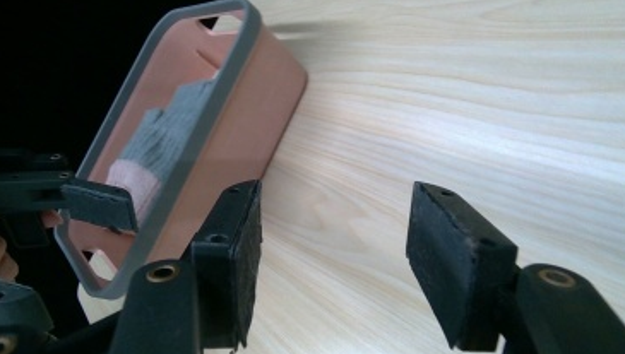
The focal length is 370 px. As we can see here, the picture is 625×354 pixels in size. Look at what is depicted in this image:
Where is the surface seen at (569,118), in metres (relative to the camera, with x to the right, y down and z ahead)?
(0.139, -0.032, 0.207)

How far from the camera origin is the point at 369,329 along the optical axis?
0.231m

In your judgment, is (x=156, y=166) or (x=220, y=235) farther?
(x=156, y=166)

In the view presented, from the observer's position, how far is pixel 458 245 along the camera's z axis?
7.6 cm

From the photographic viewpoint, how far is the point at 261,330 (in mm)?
282

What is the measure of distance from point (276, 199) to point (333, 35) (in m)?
0.168

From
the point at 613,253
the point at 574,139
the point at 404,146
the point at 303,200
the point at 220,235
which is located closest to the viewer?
the point at 220,235

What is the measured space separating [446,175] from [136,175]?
255 mm

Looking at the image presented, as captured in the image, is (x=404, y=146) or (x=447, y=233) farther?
(x=404, y=146)

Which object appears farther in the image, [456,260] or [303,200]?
[303,200]

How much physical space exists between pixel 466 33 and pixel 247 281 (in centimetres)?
25.7

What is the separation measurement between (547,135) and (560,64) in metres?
0.046

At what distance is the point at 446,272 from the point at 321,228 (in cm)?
20.4

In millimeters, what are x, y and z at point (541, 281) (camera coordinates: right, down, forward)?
(40, 18, 66)

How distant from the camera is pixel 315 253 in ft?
0.909

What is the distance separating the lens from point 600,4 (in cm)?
21.9

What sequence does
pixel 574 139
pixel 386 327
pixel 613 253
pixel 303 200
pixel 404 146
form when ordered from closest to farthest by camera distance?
pixel 613 253
pixel 574 139
pixel 386 327
pixel 404 146
pixel 303 200

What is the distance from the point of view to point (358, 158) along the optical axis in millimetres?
286

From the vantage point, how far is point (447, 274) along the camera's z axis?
8.0 cm

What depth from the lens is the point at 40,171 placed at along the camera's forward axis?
0.205m

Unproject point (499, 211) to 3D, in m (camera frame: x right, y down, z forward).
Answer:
(0.104, 0.019, 0.211)

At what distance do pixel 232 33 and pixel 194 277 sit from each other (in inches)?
14.25

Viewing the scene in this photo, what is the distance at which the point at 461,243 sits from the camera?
2.95 inches
